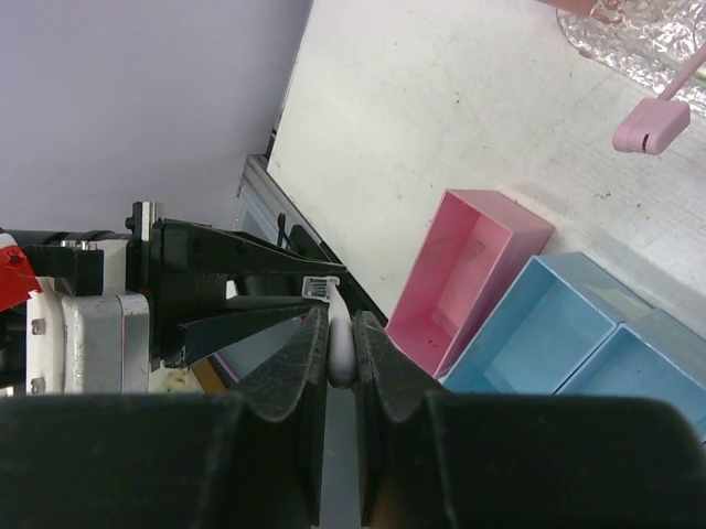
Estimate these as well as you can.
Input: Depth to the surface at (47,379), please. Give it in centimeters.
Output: About 13.7 cm.
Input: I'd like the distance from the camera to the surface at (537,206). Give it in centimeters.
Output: Somewhere near 38.8 cm.
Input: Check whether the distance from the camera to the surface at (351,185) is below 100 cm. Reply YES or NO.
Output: YES
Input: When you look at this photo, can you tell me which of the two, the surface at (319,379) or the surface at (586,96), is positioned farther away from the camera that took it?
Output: The surface at (586,96) is further away.
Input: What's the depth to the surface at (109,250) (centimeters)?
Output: Close to 15.9 cm.
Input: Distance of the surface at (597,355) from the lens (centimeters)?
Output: Looks like 29.7 cm.
